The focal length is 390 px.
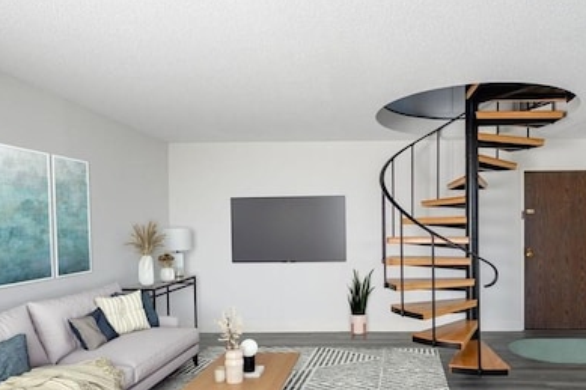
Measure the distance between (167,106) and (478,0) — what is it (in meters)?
2.85

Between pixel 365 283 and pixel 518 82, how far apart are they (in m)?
2.92

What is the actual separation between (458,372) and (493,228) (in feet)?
7.45

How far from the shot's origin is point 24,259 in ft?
11.0

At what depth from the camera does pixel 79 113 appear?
161 inches

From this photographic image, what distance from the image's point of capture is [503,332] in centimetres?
452

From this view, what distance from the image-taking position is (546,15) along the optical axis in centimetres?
193

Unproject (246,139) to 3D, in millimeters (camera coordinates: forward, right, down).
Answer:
(5212, -533, -676)

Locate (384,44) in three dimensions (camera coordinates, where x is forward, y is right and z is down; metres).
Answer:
(2.37, 0.56, -0.88)

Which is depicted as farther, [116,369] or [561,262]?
[561,262]

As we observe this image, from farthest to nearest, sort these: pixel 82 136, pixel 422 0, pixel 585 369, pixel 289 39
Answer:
pixel 82 136 > pixel 585 369 > pixel 289 39 > pixel 422 0

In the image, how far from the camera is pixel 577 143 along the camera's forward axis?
4565 mm

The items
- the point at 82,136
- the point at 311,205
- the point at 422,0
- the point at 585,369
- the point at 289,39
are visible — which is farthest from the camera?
the point at 311,205

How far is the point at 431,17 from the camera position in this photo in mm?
2034

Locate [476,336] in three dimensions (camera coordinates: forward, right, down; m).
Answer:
(3.25, 1.67, 1.28)

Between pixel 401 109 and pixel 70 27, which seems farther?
pixel 401 109

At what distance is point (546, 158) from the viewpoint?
463 cm

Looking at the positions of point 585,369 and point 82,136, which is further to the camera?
point 82,136

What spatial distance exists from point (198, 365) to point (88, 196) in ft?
6.27

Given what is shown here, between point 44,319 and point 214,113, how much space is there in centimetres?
220

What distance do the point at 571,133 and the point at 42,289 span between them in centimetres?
551

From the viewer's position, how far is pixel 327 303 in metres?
5.06

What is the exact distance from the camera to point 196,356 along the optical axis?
12.9 feet
